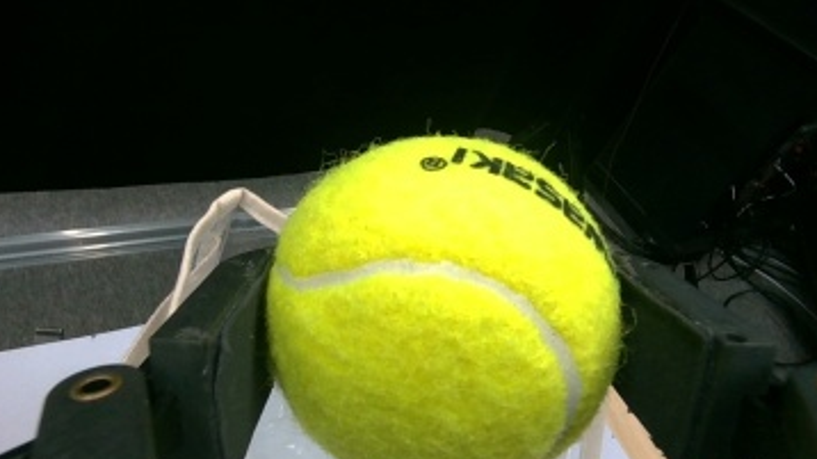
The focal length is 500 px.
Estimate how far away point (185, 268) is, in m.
0.20
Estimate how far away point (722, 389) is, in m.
0.07
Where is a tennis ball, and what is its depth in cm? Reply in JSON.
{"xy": [441, 316], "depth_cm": 7.0}
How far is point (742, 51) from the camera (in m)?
1.16
